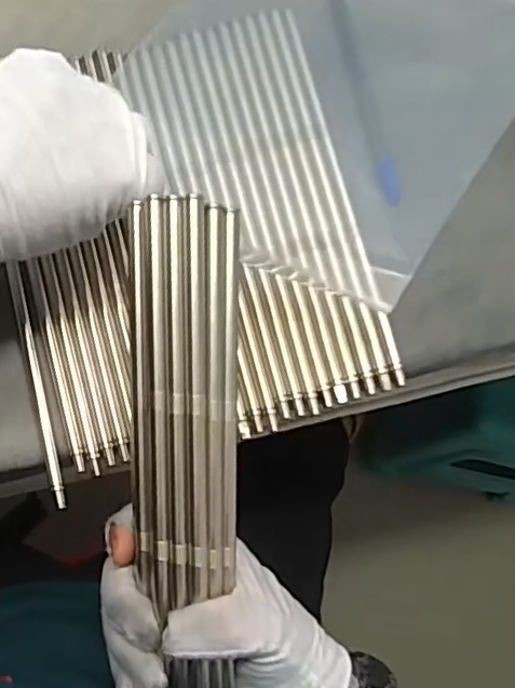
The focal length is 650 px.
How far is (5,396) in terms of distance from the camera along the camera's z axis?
1.076 ft

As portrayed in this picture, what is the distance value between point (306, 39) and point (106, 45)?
11.4cm

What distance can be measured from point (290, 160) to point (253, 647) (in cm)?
26.3

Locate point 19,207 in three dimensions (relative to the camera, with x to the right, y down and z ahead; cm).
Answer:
(-9.5, -5.2, 25.8)

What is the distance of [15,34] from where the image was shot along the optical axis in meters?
0.392

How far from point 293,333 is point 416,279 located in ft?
0.245

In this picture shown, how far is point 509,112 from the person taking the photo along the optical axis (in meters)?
0.423

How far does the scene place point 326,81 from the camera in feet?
1.348

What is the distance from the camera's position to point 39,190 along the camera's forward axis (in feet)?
0.857

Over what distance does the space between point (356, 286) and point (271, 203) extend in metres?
0.066

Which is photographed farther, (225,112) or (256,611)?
(225,112)

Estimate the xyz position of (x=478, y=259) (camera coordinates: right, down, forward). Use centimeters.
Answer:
(11.8, -4.1, 40.0)

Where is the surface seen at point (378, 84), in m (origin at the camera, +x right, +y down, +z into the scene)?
(0.063, -0.140, 0.415)

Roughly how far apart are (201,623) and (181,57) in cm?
31.2

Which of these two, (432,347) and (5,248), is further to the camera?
(432,347)

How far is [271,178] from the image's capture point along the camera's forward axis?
0.387 metres

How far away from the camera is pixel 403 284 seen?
0.376 m

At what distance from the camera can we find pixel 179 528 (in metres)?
0.255

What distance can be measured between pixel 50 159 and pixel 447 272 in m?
0.230

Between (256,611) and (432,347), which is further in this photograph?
(432,347)

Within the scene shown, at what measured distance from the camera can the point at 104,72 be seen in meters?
0.389
